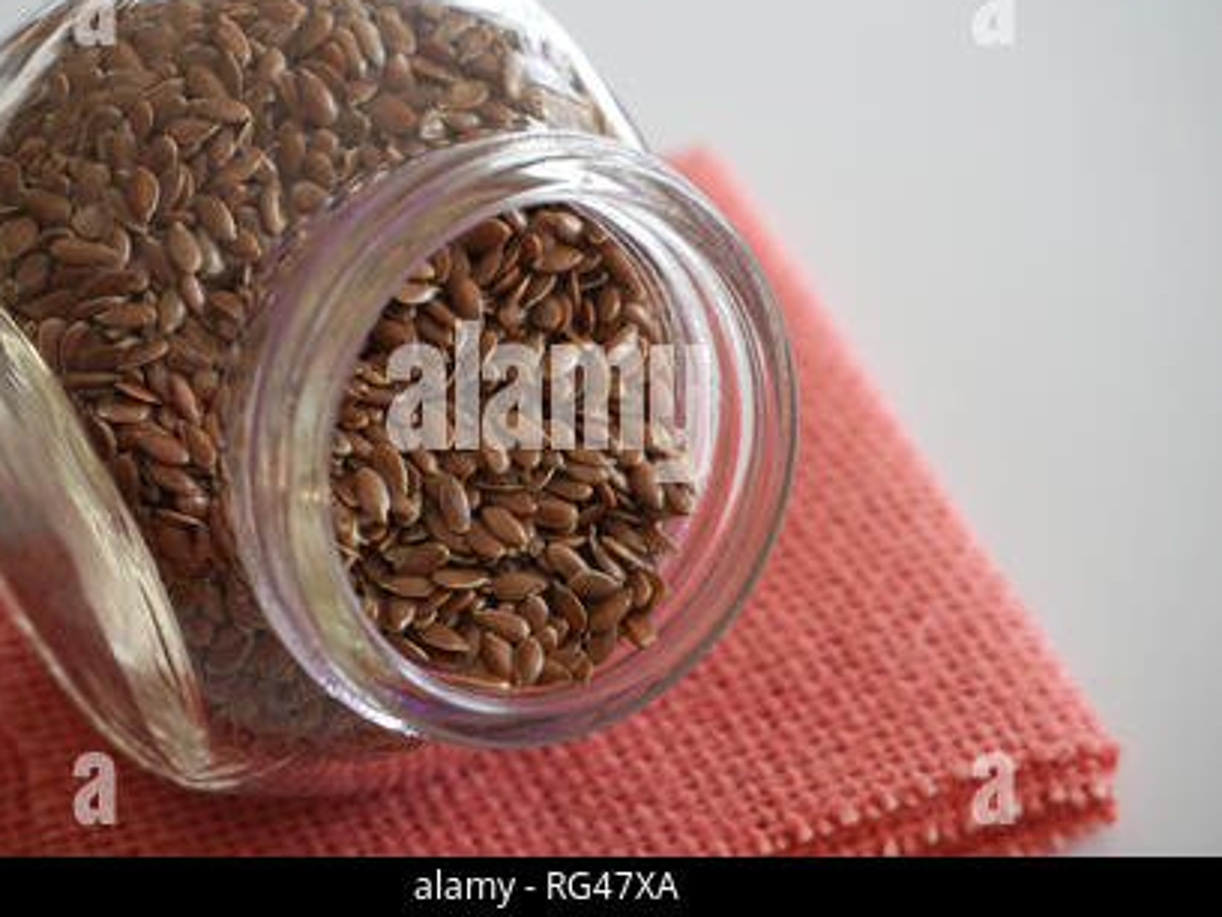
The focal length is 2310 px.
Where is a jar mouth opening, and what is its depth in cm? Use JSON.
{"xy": [339, 337], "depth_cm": 18.4}
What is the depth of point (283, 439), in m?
0.186
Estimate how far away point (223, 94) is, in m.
0.195
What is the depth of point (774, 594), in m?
0.254
